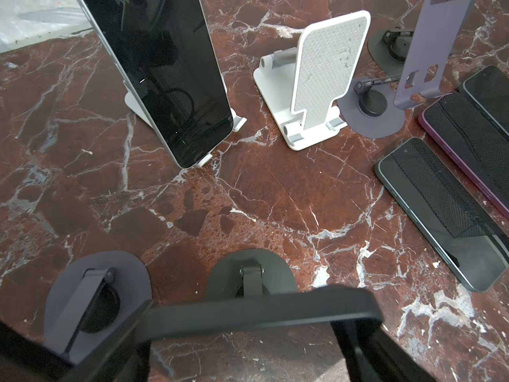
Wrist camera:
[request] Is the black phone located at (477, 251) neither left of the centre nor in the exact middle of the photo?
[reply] yes
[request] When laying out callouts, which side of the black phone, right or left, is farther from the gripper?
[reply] right
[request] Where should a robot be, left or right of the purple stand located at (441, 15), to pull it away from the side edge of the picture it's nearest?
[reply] left
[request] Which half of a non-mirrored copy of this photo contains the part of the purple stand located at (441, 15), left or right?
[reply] right
